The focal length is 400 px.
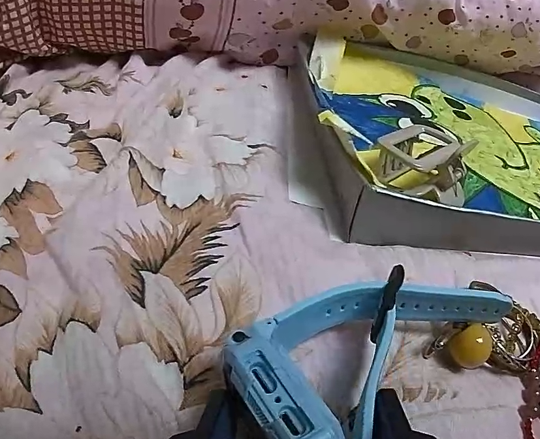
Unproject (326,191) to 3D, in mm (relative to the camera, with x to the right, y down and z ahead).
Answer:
(32, -16, 224)

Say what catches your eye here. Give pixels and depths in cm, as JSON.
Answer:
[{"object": "grey tray", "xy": [507, 240], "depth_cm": 19.6}, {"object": "pink bedsheet", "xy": [36, 250], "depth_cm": 15.6}]

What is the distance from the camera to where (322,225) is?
20.1cm

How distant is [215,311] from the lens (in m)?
0.150

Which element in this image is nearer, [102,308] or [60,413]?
[60,413]

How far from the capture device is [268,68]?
36.2 centimetres

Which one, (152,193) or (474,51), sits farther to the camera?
(474,51)

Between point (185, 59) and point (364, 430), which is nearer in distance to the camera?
point (364, 430)

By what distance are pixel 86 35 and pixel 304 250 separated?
293mm

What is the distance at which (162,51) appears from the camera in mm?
342

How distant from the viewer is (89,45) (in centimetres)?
32.9

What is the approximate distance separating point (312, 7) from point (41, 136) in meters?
0.234

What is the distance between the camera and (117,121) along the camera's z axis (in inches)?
9.94

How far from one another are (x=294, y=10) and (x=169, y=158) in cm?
18.4

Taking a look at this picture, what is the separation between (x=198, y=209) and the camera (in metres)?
0.196

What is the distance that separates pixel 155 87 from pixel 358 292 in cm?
23.8

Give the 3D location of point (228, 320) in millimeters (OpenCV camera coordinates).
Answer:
(-16, 38, 148)

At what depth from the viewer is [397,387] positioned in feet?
0.437
